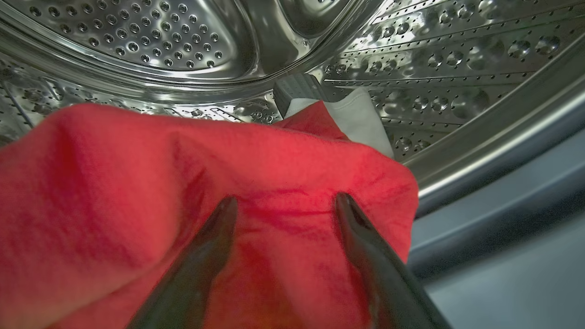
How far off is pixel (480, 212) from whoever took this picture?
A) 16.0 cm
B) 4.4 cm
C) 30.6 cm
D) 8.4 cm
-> D)
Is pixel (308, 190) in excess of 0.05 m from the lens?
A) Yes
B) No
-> A)
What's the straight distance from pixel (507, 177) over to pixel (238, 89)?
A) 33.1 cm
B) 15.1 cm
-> A)
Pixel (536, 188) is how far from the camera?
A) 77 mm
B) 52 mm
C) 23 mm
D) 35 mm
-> A)
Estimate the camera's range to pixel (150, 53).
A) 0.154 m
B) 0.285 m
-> B)
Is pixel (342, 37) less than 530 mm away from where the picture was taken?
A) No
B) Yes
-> B)
